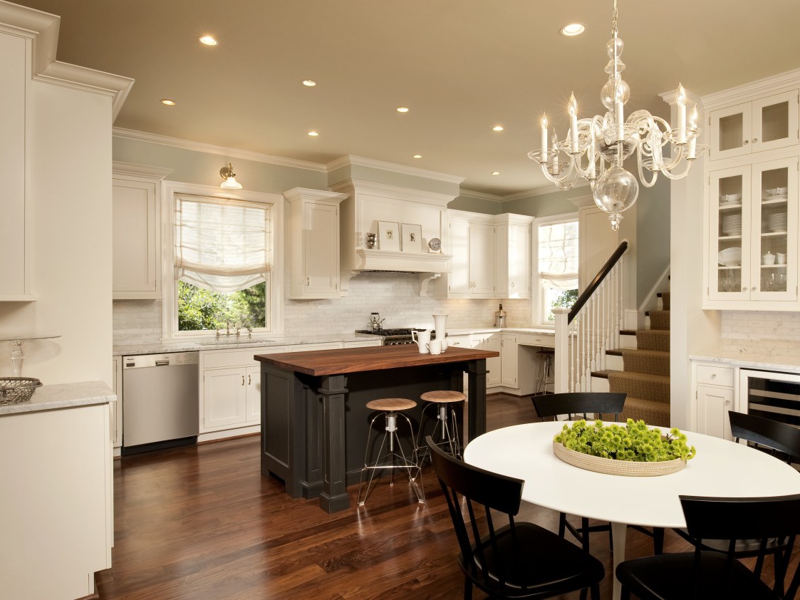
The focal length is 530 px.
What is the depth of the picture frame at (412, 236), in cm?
647.7
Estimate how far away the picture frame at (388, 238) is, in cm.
624.2
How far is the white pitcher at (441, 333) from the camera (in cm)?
416.8
